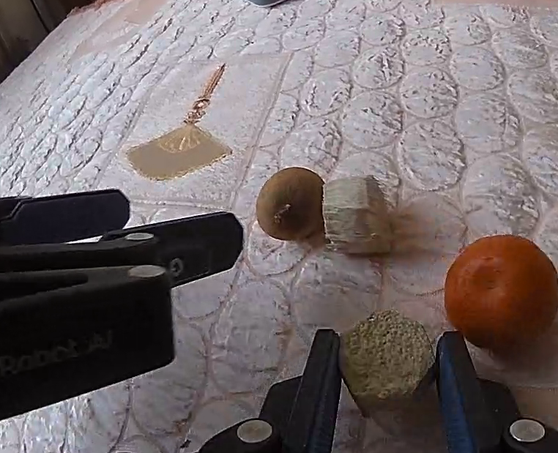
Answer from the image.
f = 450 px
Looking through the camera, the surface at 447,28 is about 243 millimetres away.
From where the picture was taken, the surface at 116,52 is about 388 millimetres away.
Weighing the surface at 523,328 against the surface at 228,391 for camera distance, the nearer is the surface at 523,328.
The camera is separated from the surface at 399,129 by 198 millimetres.
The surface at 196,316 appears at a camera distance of 170 millimetres.
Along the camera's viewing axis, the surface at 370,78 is 230 millimetres out.
